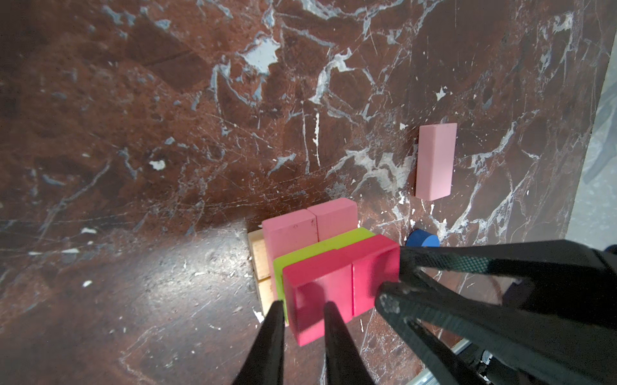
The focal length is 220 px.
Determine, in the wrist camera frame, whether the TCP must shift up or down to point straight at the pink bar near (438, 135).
up
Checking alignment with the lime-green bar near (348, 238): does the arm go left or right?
right
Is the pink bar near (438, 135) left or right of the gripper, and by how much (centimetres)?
10.9 right
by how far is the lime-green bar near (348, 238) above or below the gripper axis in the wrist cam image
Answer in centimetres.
1.0 up
